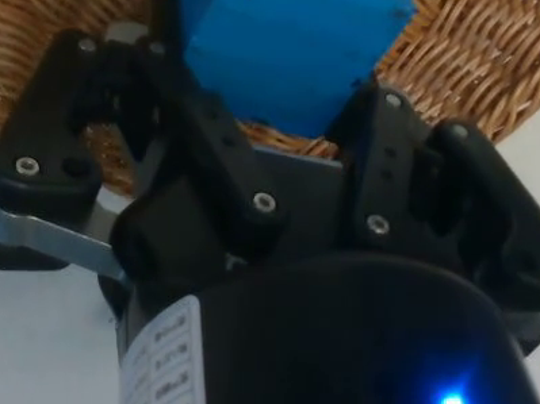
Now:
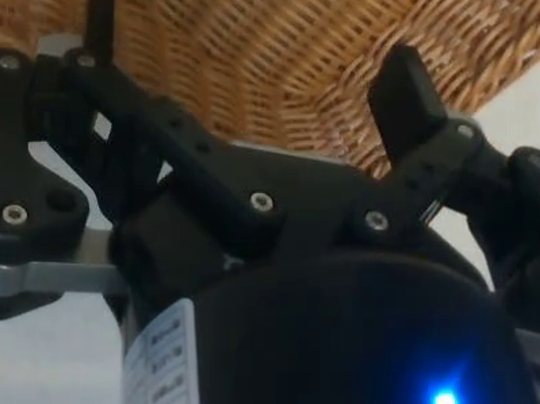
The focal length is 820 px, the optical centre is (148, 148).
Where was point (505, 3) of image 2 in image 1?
[496, 52]
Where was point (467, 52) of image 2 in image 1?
[458, 103]
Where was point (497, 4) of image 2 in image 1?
[488, 54]
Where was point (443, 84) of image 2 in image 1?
hidden
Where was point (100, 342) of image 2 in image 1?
out of view
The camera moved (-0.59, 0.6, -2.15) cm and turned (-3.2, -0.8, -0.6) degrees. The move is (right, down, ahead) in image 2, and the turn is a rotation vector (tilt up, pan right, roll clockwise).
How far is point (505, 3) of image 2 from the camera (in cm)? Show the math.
Match in image 1: (496, 52)
Lens distortion: small
Without the rotation = (496, 52) rotated by (3.2, 0.8, 0.6) degrees = (514, 8)
Disparity in x = 514 - 505 = 9 px, too small to triangulate
Estimated depth ≈ 35.6 cm
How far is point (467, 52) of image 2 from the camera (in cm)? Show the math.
Match in image 1: (458, 103)
Lens distortion: small
Without the rotation = (458, 103) rotated by (3.2, 0.8, 0.6) degrees = (473, 60)
Disparity in y = 60 - 52 = 8 px, too small to triangulate
Estimated depth ≈ 36.6 cm
